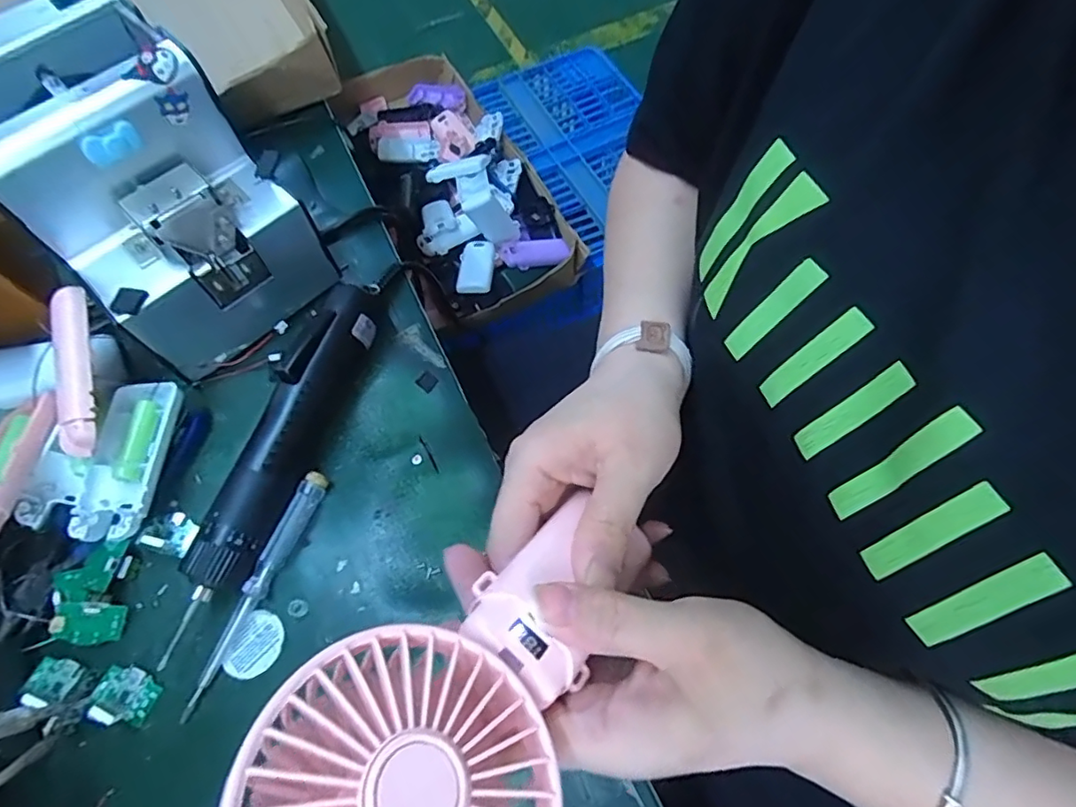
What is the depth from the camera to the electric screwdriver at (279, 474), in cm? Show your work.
Edges: (356, 284), (158, 669)
True span across the view ≈ 26.5 cm
Apparent span = sqrt((356 - 158)^2 + (669 - 284)^2) = 433 px
Focal length ≈ 560 px
Distance = focal length * true span / apparent span = 560 * 26.5 / 433 = 34.3 cm
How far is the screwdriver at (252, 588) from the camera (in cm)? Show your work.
Edges: (322, 474), (180, 723)
True span across the view ≈ 16.2 cm
Apparent span = sqrt((322 - 180)^2 + (723 - 474)^2) = 287 px
Distance = focal length * true span / apparent span = 560 * 16.2 / 287 = 31.6 cm
